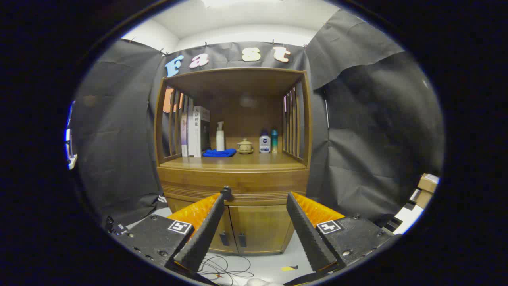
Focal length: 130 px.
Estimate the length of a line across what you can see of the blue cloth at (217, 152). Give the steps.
Actual size ≈ 15.5 cm
Edge pixels: (203, 153), (235, 152)
Size in the image = √((235 − 203)² + (153 − 152)²) = 32 px
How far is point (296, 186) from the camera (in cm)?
38.7
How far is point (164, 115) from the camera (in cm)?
97.5
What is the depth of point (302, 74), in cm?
37.9
